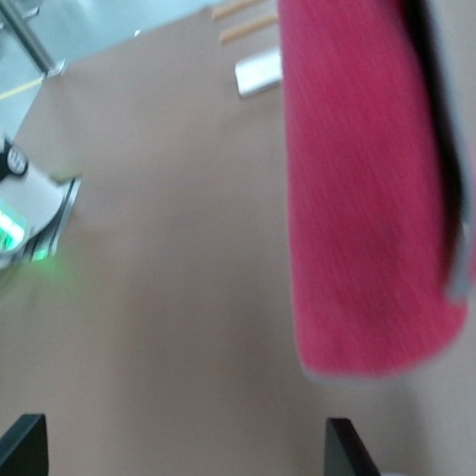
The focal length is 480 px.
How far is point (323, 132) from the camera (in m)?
0.209
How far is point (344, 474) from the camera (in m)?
0.124
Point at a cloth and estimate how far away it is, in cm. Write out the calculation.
Pixel: (370, 198)
Opposite edges: (288, 169), (442, 161)
Size in the image = sqrt((442 - 288)^2 + (169 - 161)^2) = 154 px
True size ≈ 6.8 cm
Distance from the camera = focal length * true size / size in the image = 480 * 6.8 / 154 = 21.2 cm
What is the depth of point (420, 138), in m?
0.203
